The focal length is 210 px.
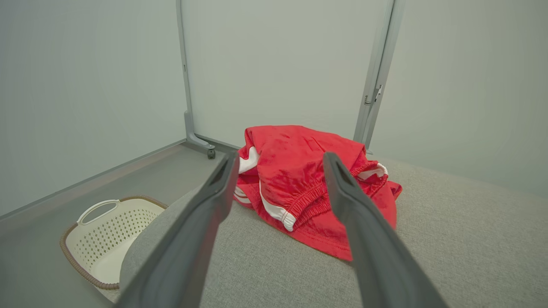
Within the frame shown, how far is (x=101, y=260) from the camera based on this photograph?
54.6 cm

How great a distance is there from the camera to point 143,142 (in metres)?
0.91

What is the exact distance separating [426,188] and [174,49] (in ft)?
3.45

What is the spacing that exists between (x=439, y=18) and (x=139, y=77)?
1.04 metres

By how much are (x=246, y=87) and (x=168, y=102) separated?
1.275 ft

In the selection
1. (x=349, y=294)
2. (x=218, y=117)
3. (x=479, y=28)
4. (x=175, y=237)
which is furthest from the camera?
(x=218, y=117)

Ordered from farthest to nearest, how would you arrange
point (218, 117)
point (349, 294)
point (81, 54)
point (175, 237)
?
point (218, 117) > point (81, 54) > point (349, 294) > point (175, 237)

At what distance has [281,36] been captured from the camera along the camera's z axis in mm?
758

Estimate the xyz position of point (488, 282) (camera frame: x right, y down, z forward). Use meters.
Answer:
(0.233, 0.148, 0.206)

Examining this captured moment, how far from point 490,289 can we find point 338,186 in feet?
0.90

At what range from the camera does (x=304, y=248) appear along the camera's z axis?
249mm

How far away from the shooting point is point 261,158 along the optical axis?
28.4 cm

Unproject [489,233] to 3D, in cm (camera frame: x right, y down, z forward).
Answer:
(29.2, 11.9, 26.3)

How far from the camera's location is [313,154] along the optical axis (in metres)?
0.33

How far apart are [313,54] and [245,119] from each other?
40.4 centimetres

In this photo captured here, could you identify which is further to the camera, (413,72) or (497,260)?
(413,72)

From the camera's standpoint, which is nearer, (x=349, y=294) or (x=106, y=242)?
(x=349, y=294)

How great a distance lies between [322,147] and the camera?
1.155 ft

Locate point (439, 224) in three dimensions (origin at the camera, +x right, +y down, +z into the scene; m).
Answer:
(0.230, 0.109, 0.277)

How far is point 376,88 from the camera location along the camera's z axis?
69.1 centimetres

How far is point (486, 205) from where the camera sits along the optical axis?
32.0 centimetres

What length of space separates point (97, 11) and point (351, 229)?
0.95 m

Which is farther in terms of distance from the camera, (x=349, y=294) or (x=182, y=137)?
(x=182, y=137)
